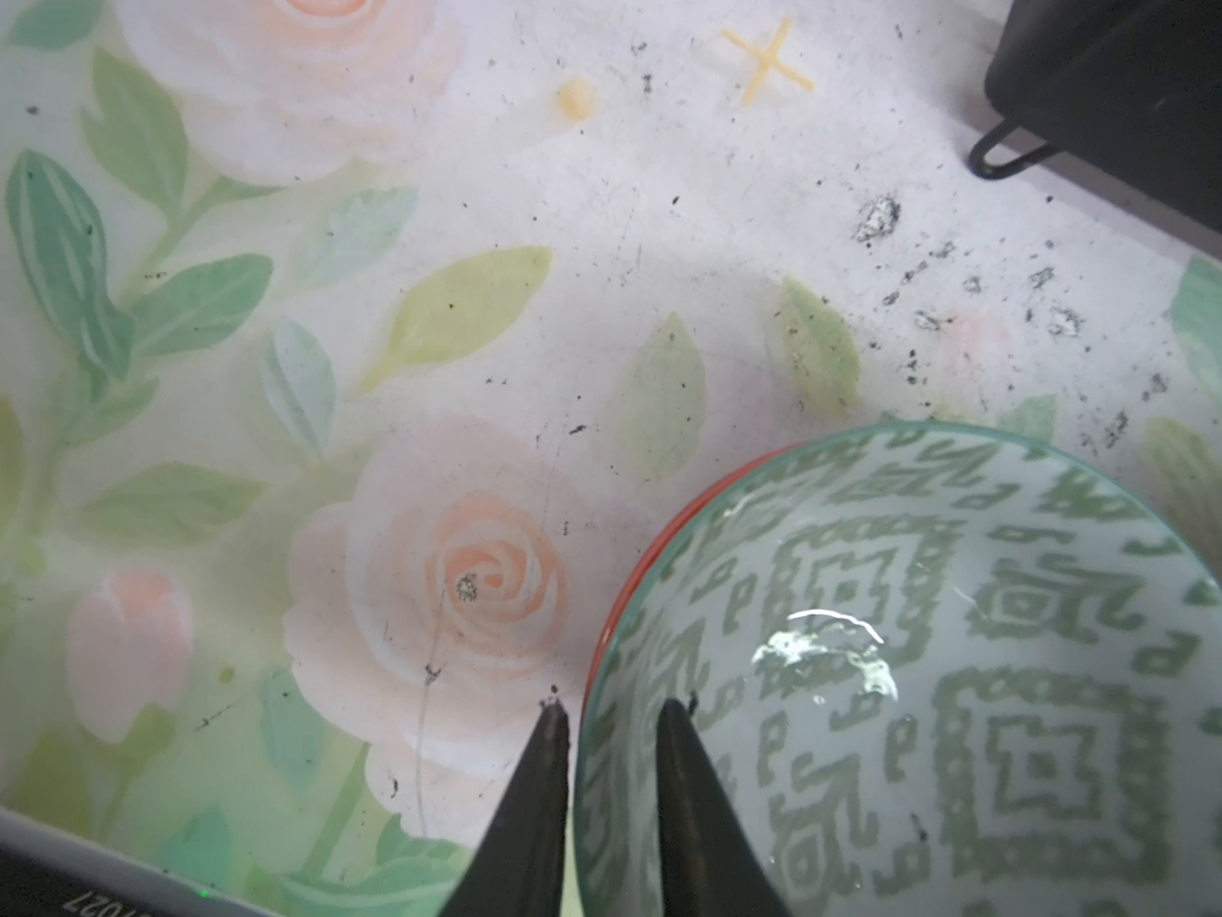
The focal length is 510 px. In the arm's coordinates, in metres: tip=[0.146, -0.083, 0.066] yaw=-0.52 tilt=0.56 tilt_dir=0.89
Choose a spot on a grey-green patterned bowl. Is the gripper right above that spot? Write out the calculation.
Grey-green patterned bowl: pixel (961, 654)
Going straight down, the gripper lands at: (610, 739)
Offset right in the picture ~ 0.084 m
Offset up in the picture ~ 0.006 m
Picture right, in the arm's axes = (cos(yaw), sin(yaw)) = (cos(-0.52), sin(-0.52)) = (0.868, -0.497)
Picture up, in the arm's axes = (-sin(yaw), cos(yaw)) = (0.497, 0.868)
Move = offset right * picture right + offset up * picture up = 0.084 * (0.868, -0.497) + 0.006 * (0.497, 0.868) = (0.076, -0.037) m
Target = tip + move = (0.146, -0.083) + (0.076, -0.037) = (0.222, -0.120) m
Length of the move = sqrt(0.076**2 + (-0.037)**2) = 0.085 m
Lined up (within 0.02 m)? 0.085 >= 0.02, so no
